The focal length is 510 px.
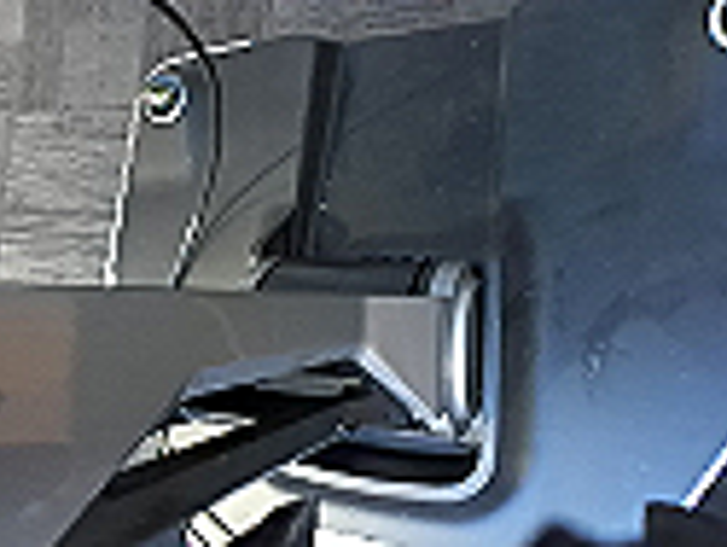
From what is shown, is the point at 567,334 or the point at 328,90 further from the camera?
the point at 328,90

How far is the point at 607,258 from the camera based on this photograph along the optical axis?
14.32 inches

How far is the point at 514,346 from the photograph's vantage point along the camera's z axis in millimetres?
378

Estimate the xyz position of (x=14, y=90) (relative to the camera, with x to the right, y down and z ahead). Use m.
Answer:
(-0.704, -0.371, 1.067)

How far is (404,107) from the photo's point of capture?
1.631ft

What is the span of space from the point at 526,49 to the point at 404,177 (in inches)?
5.88

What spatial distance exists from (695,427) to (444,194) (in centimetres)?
26.2

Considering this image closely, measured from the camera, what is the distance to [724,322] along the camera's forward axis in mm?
328

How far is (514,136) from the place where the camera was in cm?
40.9

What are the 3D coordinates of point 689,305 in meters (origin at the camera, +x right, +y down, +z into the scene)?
(0.226, 0.022, 0.338)

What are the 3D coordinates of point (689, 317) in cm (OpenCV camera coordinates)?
(22.5, 3.0, 33.7)

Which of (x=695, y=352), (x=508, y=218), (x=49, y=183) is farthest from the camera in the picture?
(x=49, y=183)

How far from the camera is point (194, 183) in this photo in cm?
54.1

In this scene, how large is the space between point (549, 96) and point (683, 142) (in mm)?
106

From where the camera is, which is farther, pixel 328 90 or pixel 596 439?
pixel 328 90

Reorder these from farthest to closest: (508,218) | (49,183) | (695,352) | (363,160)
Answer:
1. (49,183)
2. (363,160)
3. (508,218)
4. (695,352)

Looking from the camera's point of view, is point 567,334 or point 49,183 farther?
point 49,183

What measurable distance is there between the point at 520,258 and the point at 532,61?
6.61 inches

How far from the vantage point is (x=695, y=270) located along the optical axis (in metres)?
0.340

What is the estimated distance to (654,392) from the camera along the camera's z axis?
33.7cm

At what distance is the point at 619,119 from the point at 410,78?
0.210m

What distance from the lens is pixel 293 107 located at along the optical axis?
1.662ft

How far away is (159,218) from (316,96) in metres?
0.211
